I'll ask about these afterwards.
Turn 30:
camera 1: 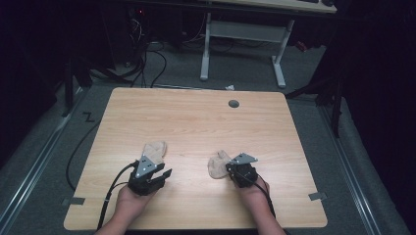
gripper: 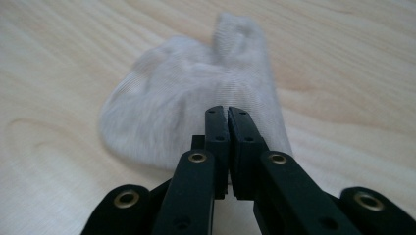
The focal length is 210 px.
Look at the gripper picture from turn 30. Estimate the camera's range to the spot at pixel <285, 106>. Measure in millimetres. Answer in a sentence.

The range from the camera to the spot at pixel <285, 106> is 131 millimetres.

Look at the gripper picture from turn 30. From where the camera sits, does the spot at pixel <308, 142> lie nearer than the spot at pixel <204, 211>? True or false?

False

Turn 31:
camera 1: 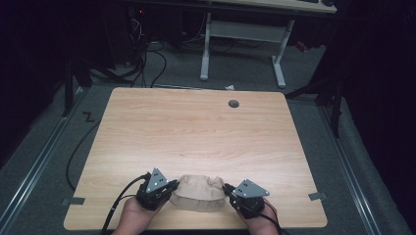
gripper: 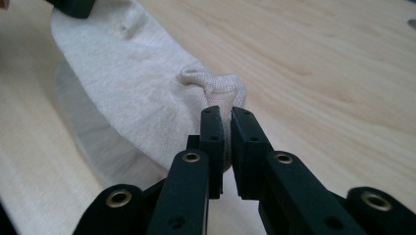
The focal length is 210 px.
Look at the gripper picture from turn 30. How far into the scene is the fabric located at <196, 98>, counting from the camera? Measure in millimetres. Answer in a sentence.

The fabric located at <196, 98> appears at a camera distance of 104 millimetres.

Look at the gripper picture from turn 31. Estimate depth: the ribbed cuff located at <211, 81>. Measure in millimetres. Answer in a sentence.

The ribbed cuff located at <211, 81> lies at roughly 127 millimetres from the camera.

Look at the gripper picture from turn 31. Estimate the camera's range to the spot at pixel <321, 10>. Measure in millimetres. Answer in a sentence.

The distance between the lens and the spot at pixel <321, 10> is 319 millimetres.

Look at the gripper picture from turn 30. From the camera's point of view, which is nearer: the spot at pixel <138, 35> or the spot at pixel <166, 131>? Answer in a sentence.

Between the spot at pixel <138, 35> and the spot at pixel <166, 131>, the one that comes first in depth is the spot at pixel <166, 131>.

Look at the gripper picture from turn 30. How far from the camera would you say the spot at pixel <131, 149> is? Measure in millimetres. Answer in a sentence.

From where the picture was taken, the spot at pixel <131, 149> is about 97 millimetres away.

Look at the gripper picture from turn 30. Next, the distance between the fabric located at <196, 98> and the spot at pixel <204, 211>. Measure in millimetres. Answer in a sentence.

The spot at pixel <204, 211> lies at a distance from the fabric located at <196, 98> of about 63 millimetres.

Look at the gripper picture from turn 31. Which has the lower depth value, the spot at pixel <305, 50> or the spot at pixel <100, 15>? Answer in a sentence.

In the depth comparison of the spot at pixel <305, 50> and the spot at pixel <100, 15>, the closer one is the spot at pixel <100, 15>.

